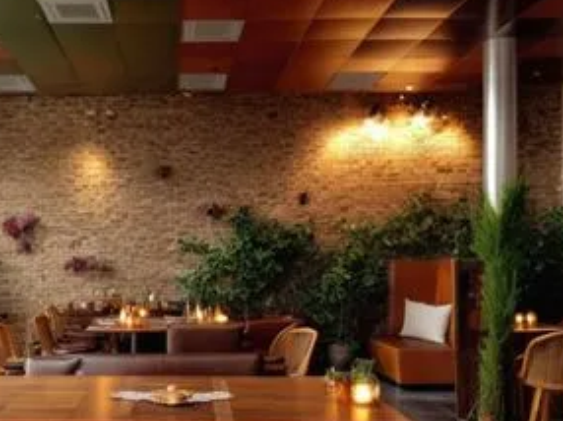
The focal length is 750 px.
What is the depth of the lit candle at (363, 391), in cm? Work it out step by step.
Endpoints: (349, 393), (380, 393)
Actual size ≈ 10.9 cm
Apparent size = 380 − 349 = 31 px
Distance from the camera = focal length × actual size ÷ apparent size = 750 × 10.9 ÷ 31 = 263.7 cm
